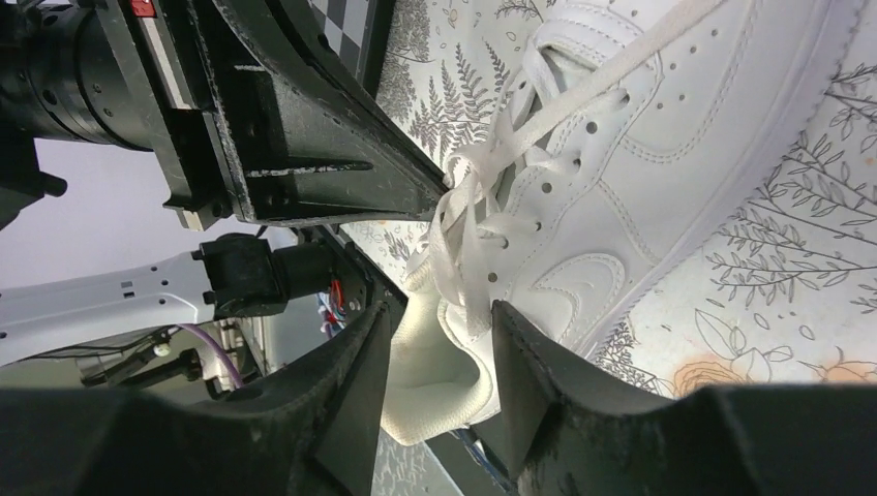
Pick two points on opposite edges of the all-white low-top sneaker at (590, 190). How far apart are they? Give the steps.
Real size ≈ 9.8 cm
Edge pixels: (494, 119), (681, 258)
Size in the image = √((681 − 494)² + (258 − 119)²) = 233 px
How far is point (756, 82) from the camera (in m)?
0.14
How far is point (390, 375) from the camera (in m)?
0.24
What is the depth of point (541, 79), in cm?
16.0
